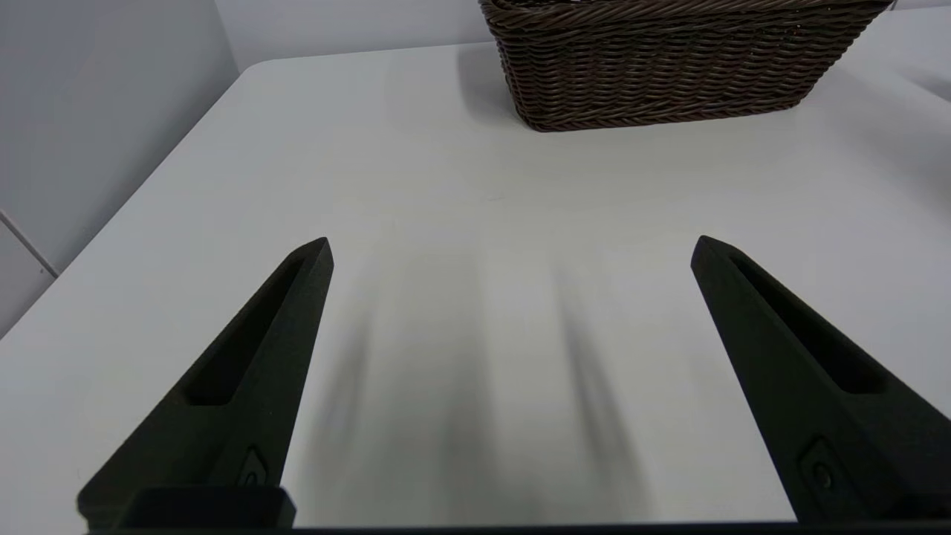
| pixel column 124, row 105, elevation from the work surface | 2 inches |
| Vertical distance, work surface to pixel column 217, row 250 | 0 inches |
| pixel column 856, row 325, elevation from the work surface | 0 inches |
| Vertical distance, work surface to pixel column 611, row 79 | 2 inches |
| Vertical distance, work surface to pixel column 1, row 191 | 2 inches |
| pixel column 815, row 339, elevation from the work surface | 4 inches |
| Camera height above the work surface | 7 inches |
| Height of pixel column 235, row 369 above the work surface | 5 inches |
